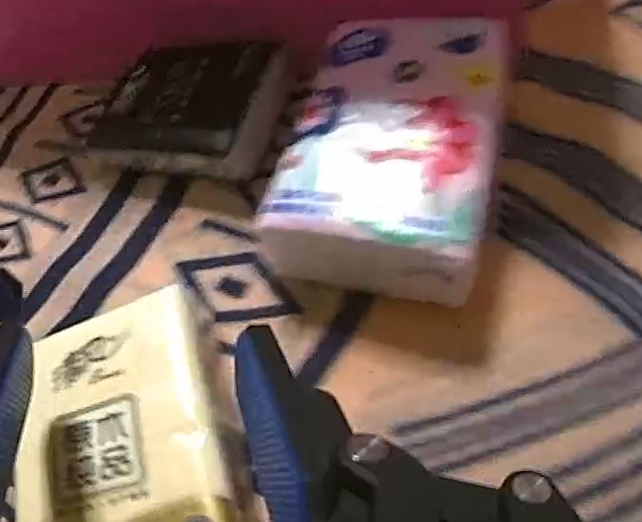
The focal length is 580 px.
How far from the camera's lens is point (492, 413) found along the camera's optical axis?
0.125m

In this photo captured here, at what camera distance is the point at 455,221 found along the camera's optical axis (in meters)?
0.121

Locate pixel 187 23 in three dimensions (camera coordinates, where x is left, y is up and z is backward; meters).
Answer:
(0.043, 0.082, -0.184)

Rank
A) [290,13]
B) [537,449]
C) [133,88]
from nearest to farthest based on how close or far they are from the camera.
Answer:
[537,449], [290,13], [133,88]

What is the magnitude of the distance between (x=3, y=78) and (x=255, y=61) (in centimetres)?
16.6

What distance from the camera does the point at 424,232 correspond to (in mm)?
122

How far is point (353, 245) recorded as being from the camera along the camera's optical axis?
0.420ft

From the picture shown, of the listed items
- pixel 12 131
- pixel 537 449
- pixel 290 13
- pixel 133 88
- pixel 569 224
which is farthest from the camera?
pixel 12 131

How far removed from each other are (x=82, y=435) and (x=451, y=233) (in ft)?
0.300

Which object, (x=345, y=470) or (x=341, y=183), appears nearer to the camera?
(x=345, y=470)

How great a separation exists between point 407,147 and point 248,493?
0.085 m

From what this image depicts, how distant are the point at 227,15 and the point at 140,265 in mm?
87

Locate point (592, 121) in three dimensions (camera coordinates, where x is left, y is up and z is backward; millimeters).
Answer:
(-80, 35, -150)

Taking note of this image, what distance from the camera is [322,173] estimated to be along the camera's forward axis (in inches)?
5.35

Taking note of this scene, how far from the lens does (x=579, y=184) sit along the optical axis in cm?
14.3

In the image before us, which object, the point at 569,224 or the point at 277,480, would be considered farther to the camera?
the point at 569,224

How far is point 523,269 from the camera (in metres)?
0.139

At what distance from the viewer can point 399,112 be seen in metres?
0.138

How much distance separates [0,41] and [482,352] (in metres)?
0.241

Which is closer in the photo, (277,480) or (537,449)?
(277,480)

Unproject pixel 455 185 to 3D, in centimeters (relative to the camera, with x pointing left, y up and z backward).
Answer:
(-3.0, 1.6, -12.5)

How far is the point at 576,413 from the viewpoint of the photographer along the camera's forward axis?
0.388ft

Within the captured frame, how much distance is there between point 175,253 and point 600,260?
12.2cm
